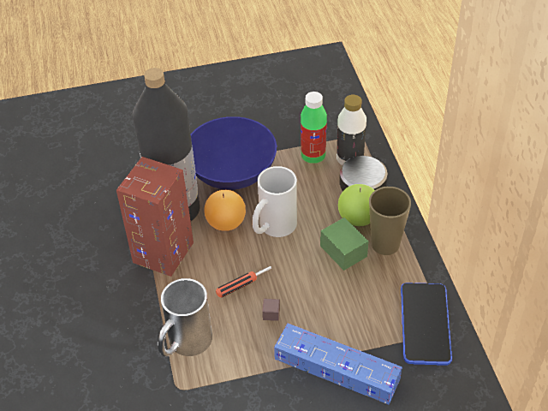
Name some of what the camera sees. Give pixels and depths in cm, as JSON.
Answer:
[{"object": "cube", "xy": [271, 309], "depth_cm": 144.4}, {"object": "bowl", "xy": [232, 151], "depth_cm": 170.9}]

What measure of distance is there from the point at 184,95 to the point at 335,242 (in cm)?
51.3

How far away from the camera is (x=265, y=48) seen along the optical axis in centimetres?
331.3

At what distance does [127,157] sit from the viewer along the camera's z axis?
171.7 cm

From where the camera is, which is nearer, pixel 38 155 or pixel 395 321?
pixel 395 321

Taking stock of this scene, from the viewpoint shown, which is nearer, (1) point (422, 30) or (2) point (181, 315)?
(2) point (181, 315)

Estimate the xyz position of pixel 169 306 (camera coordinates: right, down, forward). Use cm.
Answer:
(-16.1, 15.7, 140.7)

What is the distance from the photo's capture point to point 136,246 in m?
1.502

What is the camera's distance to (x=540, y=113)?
1.675m

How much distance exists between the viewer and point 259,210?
1.501 metres

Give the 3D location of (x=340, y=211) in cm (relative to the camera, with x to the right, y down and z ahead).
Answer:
(11.4, 1.0, 156.5)

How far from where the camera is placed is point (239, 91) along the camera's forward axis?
1835 mm

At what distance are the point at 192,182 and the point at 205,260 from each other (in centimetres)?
13.5

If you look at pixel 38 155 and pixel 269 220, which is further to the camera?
pixel 38 155

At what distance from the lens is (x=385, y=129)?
118.60 inches

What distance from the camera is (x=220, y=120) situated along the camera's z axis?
1692 millimetres

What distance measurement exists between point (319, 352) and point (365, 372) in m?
0.076

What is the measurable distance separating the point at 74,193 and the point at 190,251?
262 millimetres
